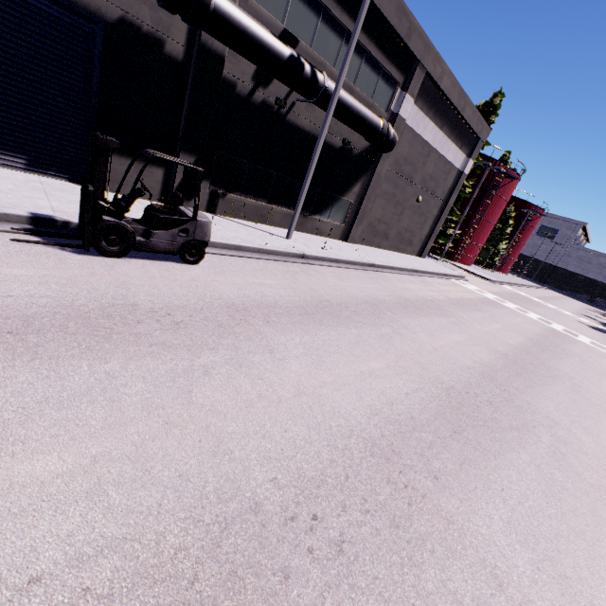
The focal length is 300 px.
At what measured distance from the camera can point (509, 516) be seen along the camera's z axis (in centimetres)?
363

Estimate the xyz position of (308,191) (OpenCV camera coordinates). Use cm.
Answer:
(27, -576, 1569)

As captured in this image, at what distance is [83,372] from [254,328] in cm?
276

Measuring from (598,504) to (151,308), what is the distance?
746 cm

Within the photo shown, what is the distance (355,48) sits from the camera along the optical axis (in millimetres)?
13477

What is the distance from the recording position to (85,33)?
827 cm

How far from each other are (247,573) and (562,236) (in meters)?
96.2

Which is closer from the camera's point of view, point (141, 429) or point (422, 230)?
point (141, 429)

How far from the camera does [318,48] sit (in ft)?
40.8

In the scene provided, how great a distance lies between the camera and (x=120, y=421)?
302cm

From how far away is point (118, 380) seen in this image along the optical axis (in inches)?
137

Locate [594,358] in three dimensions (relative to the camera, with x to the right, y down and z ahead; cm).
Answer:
(1348, 257, 1403)

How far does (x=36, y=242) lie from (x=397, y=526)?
7226 mm

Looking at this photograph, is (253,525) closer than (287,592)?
No

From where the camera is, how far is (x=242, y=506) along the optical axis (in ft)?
8.80

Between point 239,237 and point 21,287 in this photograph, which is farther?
point 239,237

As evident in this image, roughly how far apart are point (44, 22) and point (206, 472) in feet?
37.9

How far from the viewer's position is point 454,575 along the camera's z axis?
2.77m

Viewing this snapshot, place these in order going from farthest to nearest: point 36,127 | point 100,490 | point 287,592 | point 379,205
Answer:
point 379,205 → point 36,127 → point 100,490 → point 287,592

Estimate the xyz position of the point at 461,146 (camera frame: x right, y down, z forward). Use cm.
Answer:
(1192, -1178, 2278)

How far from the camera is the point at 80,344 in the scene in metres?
3.79

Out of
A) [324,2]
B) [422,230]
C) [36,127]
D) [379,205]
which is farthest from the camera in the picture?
[422,230]

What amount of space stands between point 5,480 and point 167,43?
11.7 meters
